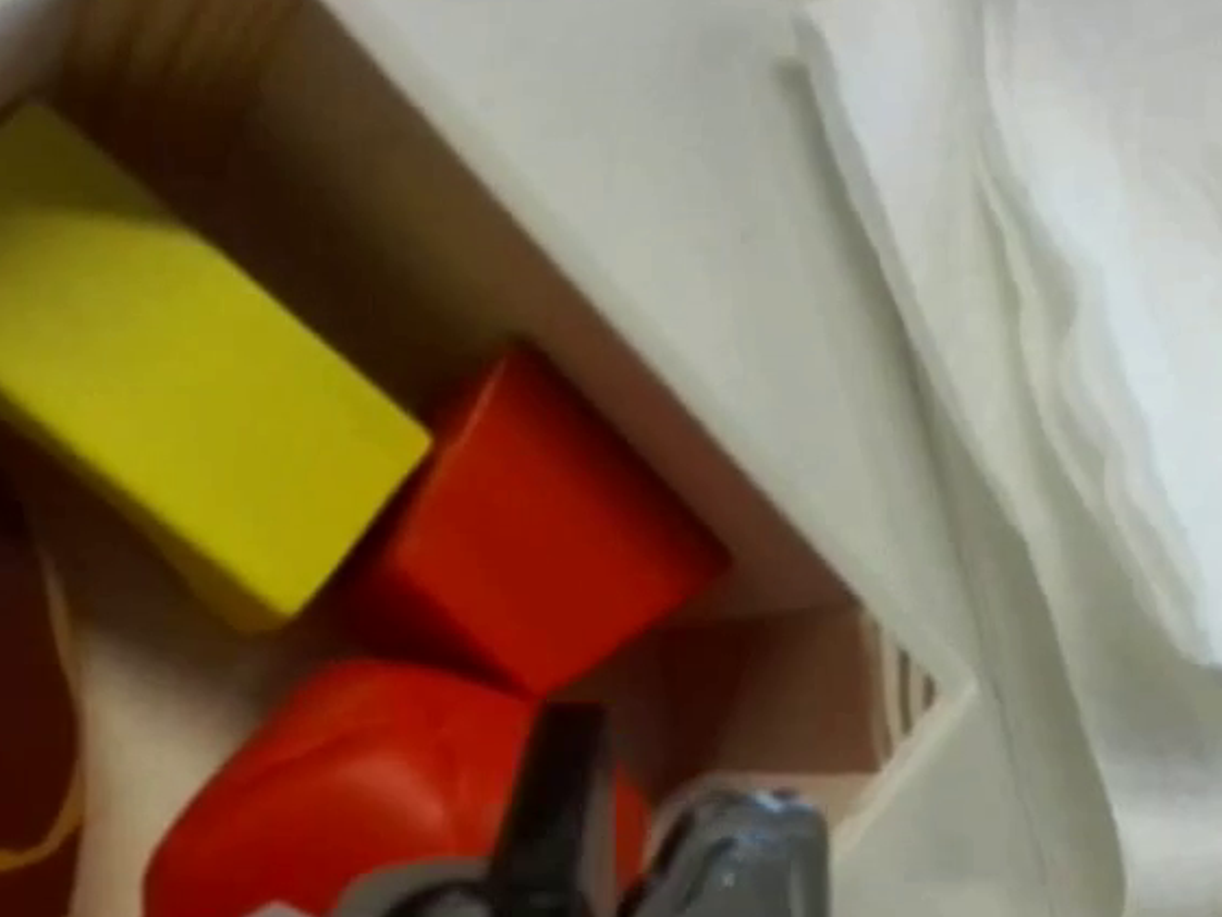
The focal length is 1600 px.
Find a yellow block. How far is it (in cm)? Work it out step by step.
Position in the image: (38, 286)
Endpoints: (62, 459), (225, 257)
Size in the image = √((225 − 62)² + (459 − 257)²) = 260 px
True size ≈ 3.0 cm
Depth = focal length × true size ÷ size in the image = 1600 × 3.0 ÷ 260 = 18.5 cm
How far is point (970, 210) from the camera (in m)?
0.265
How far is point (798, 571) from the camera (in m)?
0.196
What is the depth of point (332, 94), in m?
0.183
